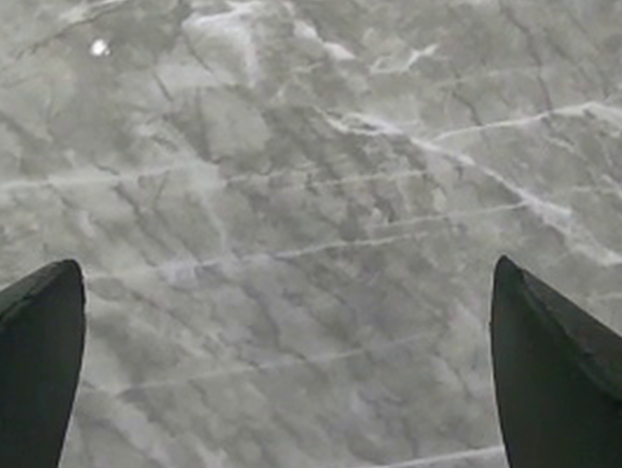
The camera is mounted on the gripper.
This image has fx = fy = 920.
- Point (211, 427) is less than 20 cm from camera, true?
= No.
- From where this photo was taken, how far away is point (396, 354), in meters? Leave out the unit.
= 0.285
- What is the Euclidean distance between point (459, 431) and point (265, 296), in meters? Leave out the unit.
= 0.078
